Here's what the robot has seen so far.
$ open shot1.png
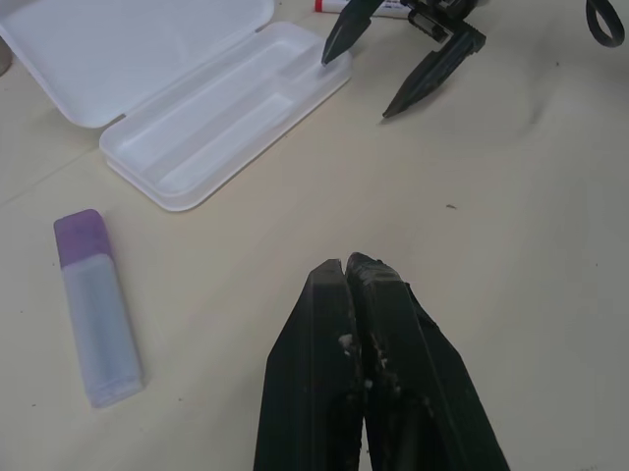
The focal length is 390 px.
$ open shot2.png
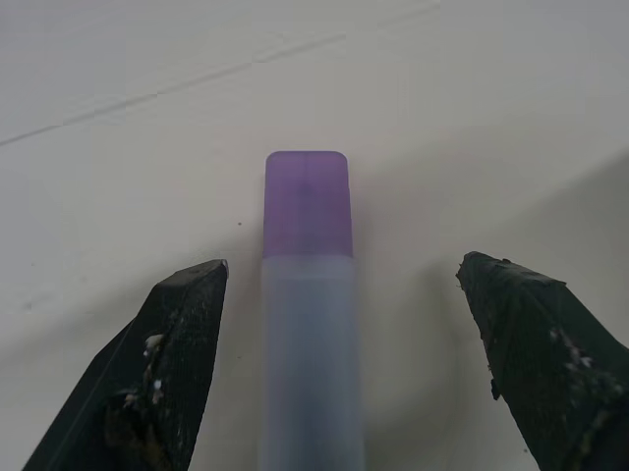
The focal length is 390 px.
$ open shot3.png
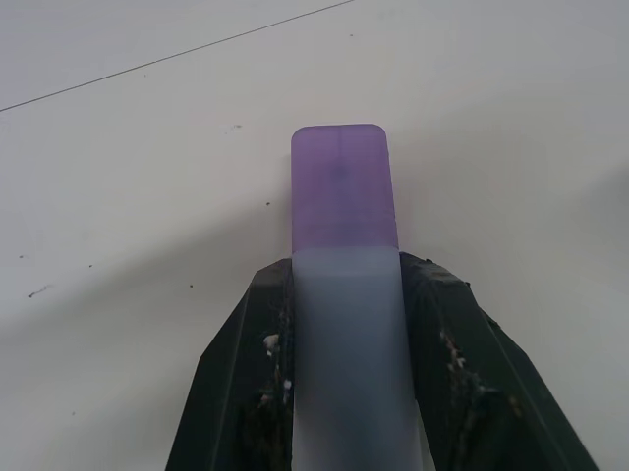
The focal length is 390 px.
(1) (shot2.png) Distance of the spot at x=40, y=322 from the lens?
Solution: approx. 11.4 cm
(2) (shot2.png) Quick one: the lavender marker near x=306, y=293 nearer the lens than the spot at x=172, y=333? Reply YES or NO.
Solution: NO
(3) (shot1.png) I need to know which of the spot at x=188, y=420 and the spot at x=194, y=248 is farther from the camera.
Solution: the spot at x=194, y=248
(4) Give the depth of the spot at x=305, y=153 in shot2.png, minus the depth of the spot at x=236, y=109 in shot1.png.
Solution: -17.6 cm
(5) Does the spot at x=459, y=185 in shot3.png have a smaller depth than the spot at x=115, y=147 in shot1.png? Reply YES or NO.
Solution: YES
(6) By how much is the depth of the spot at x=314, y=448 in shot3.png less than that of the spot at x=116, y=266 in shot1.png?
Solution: 15.4 cm
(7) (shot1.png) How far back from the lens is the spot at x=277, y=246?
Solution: approx. 23.7 cm
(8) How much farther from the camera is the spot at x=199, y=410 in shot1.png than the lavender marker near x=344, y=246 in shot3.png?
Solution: 10.2 cm
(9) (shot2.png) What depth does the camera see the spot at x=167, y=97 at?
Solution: approx. 15.2 cm
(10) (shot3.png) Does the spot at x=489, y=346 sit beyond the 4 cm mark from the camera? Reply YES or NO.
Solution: YES
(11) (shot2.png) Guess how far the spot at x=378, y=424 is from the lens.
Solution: approx. 10.1 cm
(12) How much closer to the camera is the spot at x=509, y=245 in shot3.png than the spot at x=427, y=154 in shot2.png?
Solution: 3.1 cm
